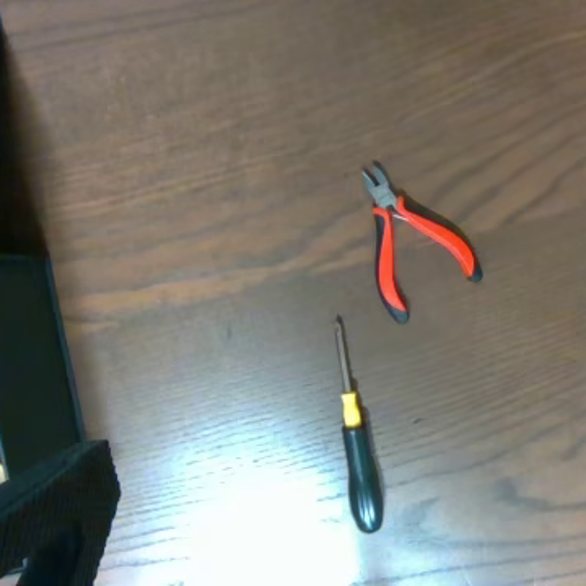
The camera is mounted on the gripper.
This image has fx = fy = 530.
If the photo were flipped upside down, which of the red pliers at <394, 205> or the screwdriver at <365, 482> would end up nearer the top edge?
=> The screwdriver
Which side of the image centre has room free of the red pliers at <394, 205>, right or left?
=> Left
